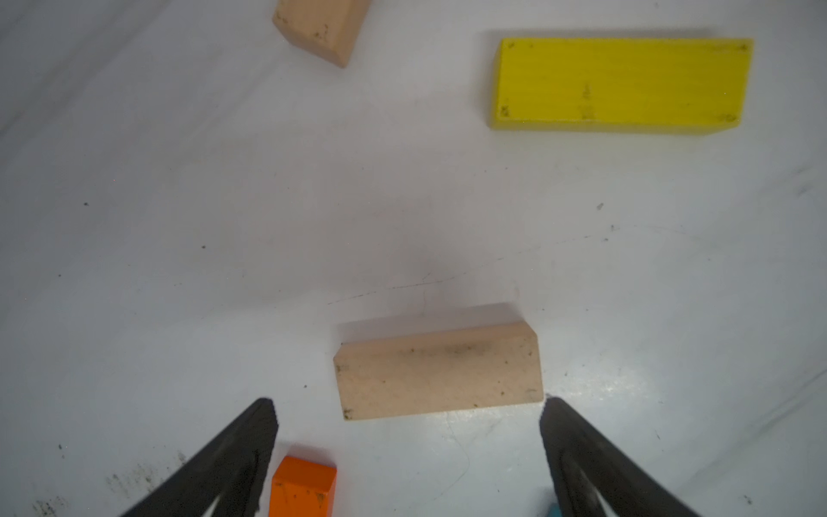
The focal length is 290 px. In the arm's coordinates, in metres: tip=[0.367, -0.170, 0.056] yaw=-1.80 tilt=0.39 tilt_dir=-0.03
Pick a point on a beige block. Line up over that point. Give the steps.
Beige block: pixel (469, 369)
Where the gripper would land: (415, 369)
Error right in the picture: about 0.024 m
Error up in the picture: about 0.000 m
Picture right, in the arm's axes = (cos(yaw), sin(yaw)) = (cos(-1.80), sin(-1.80)) = (-0.227, -0.974)
Picture up, in the arm's axes = (-sin(yaw), cos(yaw)) = (0.974, -0.227)
Move = error right * picture right + error up * picture up = 0.024 * (-0.227, -0.974) + 0.000 * (0.974, -0.227) = (-0.005, -0.023) m
Goal = tip + move = (0.367, -0.170) + (-0.005, -0.023) = (0.362, -0.193) m
Distance to move = sqrt((-0.005)^2 + (-0.023)^2) = 0.024 m
Lined up before the move (within 0.02 m)? 0.024 >= 0.02, so no
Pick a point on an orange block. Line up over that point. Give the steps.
Orange block: pixel (303, 490)
Where the gripper would land: (415, 369)
Error right in the picture: about -0.053 m
Error up in the picture: about -0.060 m
Picture right, in the arm's axes = (cos(yaw), sin(yaw)) = (cos(-1.80), sin(-1.80)) = (-0.227, -0.974)
Picture up, in the arm's axes = (-sin(yaw), cos(yaw)) = (0.974, -0.227)
Move = error right * picture right + error up * picture up = -0.053 * (-0.227, -0.974) + (-0.060) * (0.974, -0.227) = (-0.046, 0.065) m
Goal = tip + move = (0.367, -0.170) + (-0.046, 0.065) = (0.321, -0.105) m
Distance to move = sqrt((-0.046)^2 + 0.065^2) = 0.080 m
Lined up before the move (within 0.02 m)? 0.080 >= 0.02, so no
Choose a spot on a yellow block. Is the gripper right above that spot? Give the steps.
Yellow block: pixel (570, 85)
Where the gripper would land: (415, 369)
Error right in the picture: about 0.058 m
Error up in the picture: about 0.106 m
Picture right, in the arm's axes = (cos(yaw), sin(yaw)) = (cos(-1.80), sin(-1.80)) = (-0.227, -0.974)
Picture up, in the arm's axes = (-sin(yaw), cos(yaw)) = (0.974, -0.227)
Move = error right * picture right + error up * picture up = 0.058 * (-0.227, -0.974) + 0.106 * (0.974, -0.227) = (0.090, -0.081) m
Goal = tip + move = (0.367, -0.170) + (0.090, -0.081) = (0.457, -0.251) m
Distance to move = sqrt(0.090^2 + (-0.081)^2) = 0.121 m
Lined up (within 0.02 m)? 0.121 >= 0.02, so no
